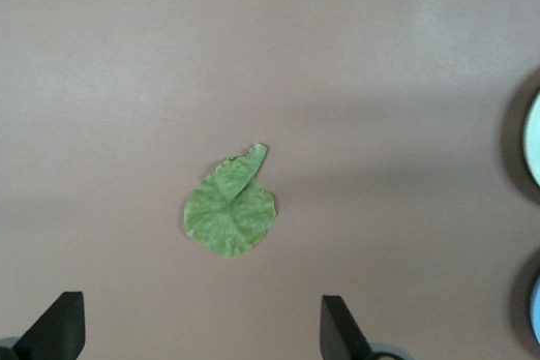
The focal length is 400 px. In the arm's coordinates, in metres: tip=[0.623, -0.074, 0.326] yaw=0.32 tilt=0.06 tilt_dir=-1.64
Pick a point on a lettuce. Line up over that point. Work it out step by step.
Lettuce: at (231, 216)
Spot straight below the gripper: (226, 177)
Error right in the image ≈ 0.005 m
Error up in the image ≈ -0.049 m
Image right, in the arm's axes = (cos(yaw), sin(yaw)) = (cos(0.32), sin(0.32)) = (0.949, 0.315)
Image up, in the arm's axes = (-sin(yaw), cos(yaw)) = (-0.315, 0.949)
Move = error right × image right + error up × image up = 0.005 × (0.949, 0.315) + (-0.049) × (-0.315, 0.949) = (0.020, -0.045) m
Goal = tip + move = (0.623, -0.074) + (0.020, -0.045) = (0.643, -0.119) m
Length of the move = √(0.020² + (-0.045)²) = 0.049 m
Lined up before the move (within 0.02 m)? 0.049 ≥ 0.02, so no
